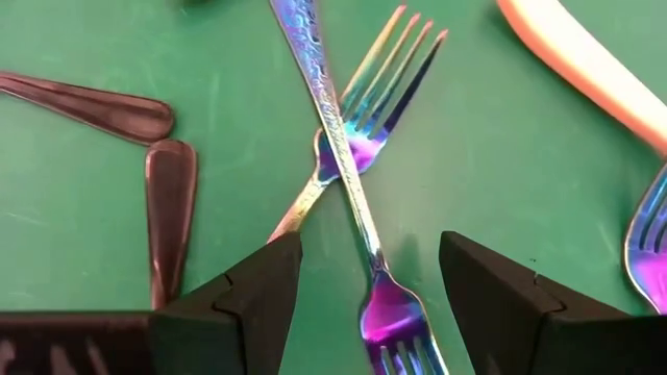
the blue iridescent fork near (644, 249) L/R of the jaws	Right.
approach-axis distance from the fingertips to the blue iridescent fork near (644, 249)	2.6 cm.
